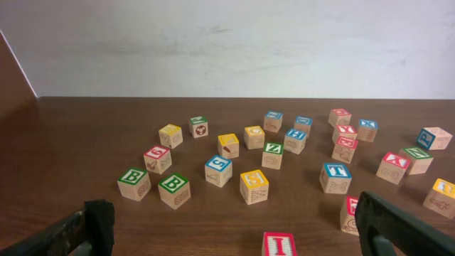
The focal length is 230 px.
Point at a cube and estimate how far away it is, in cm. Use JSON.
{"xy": [133, 182], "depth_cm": 30.4}
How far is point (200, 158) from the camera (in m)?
0.396
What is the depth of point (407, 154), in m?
0.357
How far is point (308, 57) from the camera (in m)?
0.561
